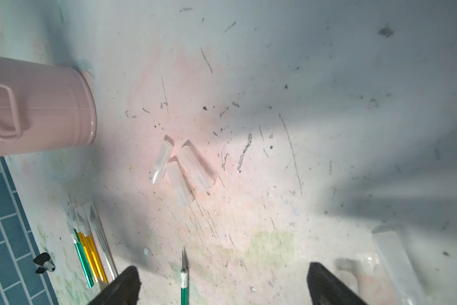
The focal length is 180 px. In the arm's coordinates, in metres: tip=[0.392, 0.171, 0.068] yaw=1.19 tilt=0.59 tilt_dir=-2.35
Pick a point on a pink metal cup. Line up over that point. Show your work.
Pink metal cup: pixel (28, 106)
Going straight down, the gripper lands at: (259, 221)
Error right in the image ≈ -0.206 m
Error up in the image ≈ 0.081 m
Image right, in the arm's axes = (cos(yaw), sin(yaw)) = (cos(1.19), sin(1.19)) = (0.372, 0.928)
Image up, in the arm's axes = (-sin(yaw), cos(yaw)) = (-0.928, 0.372)
Move = error right × image right + error up × image up = -0.206 × (0.372, 0.928) + 0.081 × (-0.928, 0.372) = (-0.152, -0.161) m
Target = tip + move = (0.392, 0.171) + (-0.152, -0.161) = (0.240, 0.010) m
Length of the move = √((-0.152)² + (-0.161)²) = 0.221 m
Lined up already (within 0.02 m)? 0.221 ≥ 0.02, so no
